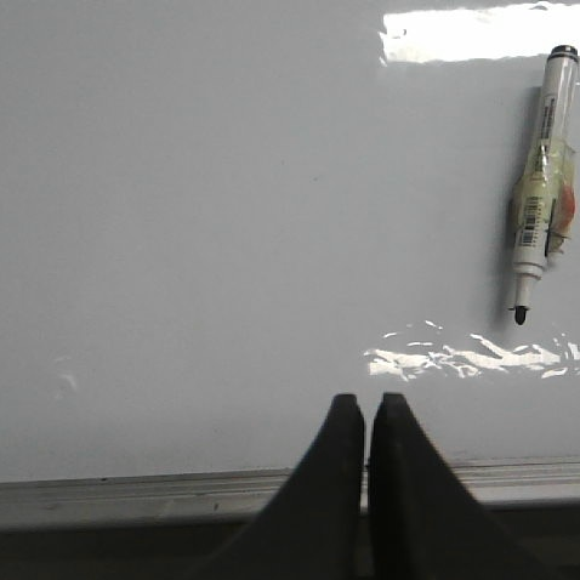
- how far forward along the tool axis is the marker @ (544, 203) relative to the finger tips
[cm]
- 16.4 cm
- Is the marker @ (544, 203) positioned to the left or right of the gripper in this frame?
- right
